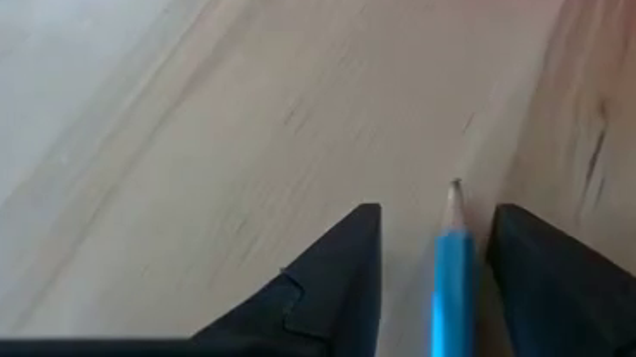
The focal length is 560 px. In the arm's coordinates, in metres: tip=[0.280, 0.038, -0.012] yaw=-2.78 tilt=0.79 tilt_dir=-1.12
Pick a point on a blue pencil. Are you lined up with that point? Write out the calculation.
Blue pencil: pixel (448, 314)
Going straight down, the gripper lands at: (448, 235)
Error right in the picture: about -0.001 m
Error up in the picture: about -0.016 m
Picture right, in the arm's axes = (cos(yaw), sin(yaw)) = (cos(-2.78), sin(-2.78)) = (-0.935, -0.354)
Picture up, in the arm's axes = (-sin(yaw), cos(yaw)) = (0.354, -0.935)
Move = error right * picture right + error up * picture up = -0.001 * (-0.935, -0.354) + (-0.016) * (0.354, -0.935) = (-0.005, 0.015) m
Target = tip + move = (0.280, 0.038) + (-0.005, 0.015) = (0.275, 0.053) m
Distance to move = sqrt((-0.005)^2 + 0.015^2) = 0.016 m
Lined up (within 0.02 m)? 0.016 < 0.02, so yes
